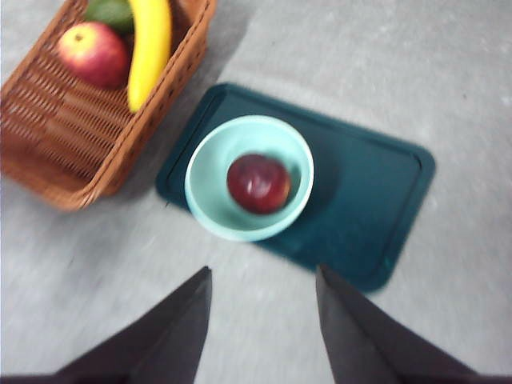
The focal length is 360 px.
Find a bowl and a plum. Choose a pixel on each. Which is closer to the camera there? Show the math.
Bowl: at (209, 187), depth ≈ 36.3 cm
Plum: at (258, 182), depth ≈ 32.6 cm
Comparison: 32.6 < 36.3
Closer to the camera: plum
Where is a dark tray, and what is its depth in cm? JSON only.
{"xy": [376, 207], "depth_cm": 35.6}
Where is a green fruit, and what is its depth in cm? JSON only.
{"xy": [112, 12], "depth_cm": 42.2}
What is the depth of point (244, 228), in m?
0.344
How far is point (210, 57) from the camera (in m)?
0.457
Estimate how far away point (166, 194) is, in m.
0.404
